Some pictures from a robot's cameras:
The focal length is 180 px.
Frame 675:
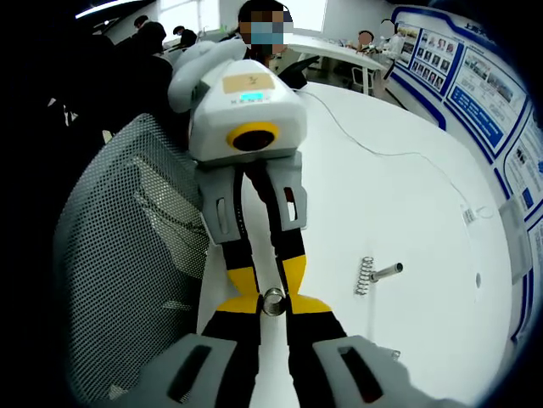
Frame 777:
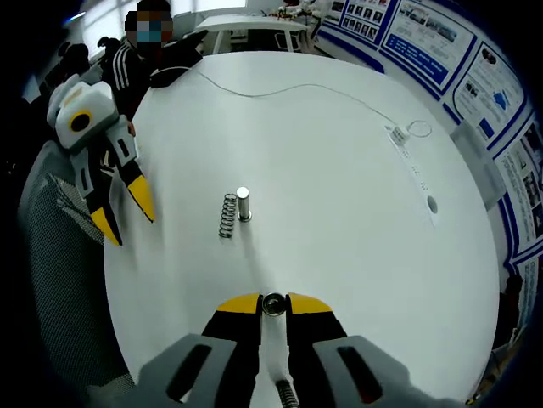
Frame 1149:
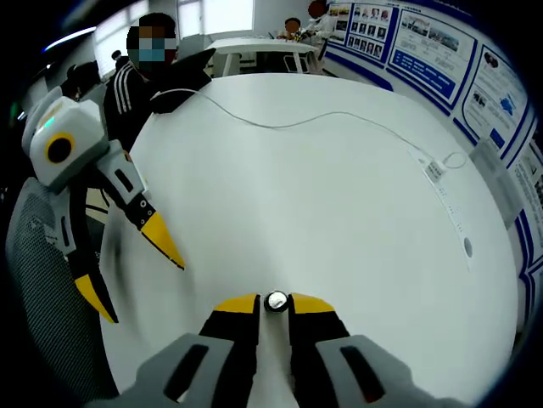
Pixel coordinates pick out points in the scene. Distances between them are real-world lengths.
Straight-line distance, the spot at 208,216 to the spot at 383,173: 267 millimetres.
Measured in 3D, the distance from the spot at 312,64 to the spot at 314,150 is 2415 millimetres.
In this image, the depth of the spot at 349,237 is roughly 188 millimetres.
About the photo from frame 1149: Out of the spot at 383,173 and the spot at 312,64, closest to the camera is the spot at 383,173.
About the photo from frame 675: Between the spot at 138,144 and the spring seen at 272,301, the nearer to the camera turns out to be the spring seen at 272,301.
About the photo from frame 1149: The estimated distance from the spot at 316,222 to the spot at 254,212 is 69 millimetres.
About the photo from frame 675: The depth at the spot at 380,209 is 263 millimetres.
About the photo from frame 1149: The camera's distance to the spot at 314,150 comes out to 262 millimetres.
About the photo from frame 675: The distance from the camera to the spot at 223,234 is 135 millimetres.
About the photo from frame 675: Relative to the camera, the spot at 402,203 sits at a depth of 274 millimetres.
